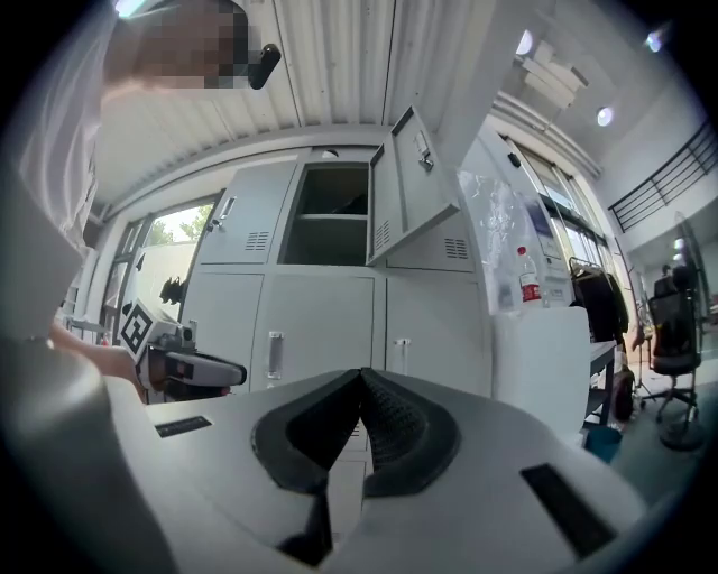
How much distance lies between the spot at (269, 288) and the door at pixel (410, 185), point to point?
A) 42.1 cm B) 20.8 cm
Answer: A
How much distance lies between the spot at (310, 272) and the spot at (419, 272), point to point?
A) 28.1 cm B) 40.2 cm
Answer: A
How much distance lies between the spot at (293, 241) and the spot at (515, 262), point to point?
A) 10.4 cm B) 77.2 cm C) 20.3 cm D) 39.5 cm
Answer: B
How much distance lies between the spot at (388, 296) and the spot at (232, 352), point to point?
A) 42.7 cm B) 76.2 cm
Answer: A
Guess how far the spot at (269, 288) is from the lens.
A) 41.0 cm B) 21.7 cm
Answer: A
